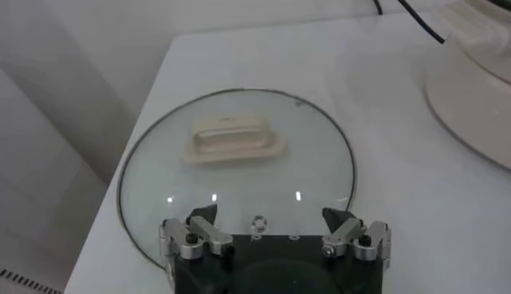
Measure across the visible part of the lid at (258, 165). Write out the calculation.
Real size: about 28.1 cm
Edge pixels: (117, 190), (349, 149)
Apparent size = sqrt((349 - 117)^2 + (190 - 149)^2) = 236 px
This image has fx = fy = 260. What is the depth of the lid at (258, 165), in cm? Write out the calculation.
Depth = focal length * real size / apparent size = 260 * 28.1 / 236 = 31.0 cm
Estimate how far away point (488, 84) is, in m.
0.263
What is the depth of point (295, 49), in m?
0.491
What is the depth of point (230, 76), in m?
0.452
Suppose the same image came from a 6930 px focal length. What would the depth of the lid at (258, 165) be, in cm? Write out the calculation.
Depth = focal length * real size / apparent size = 6930 * 28.1 / 236 = 825.1 cm
